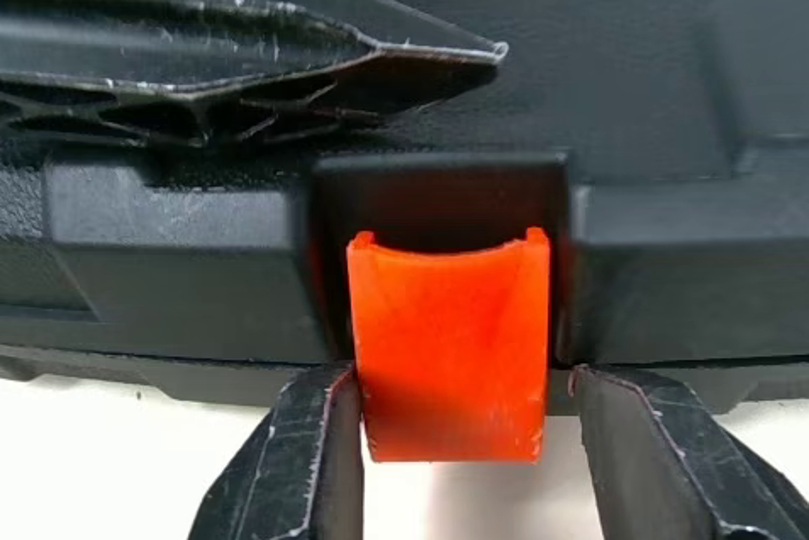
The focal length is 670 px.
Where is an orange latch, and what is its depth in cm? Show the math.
Pixel: (450, 326)
Edges: (357, 344), (546, 344)
Size in pixels = 546 − 357 = 189 px
Physical size ≈ 2.8 cm
Depth = focal length × physical size ÷ size in pixels = 670 × 2.8 ÷ 189 = 9.9 cm
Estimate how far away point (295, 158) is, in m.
0.09
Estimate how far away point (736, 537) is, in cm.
6.3
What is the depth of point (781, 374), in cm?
11.3
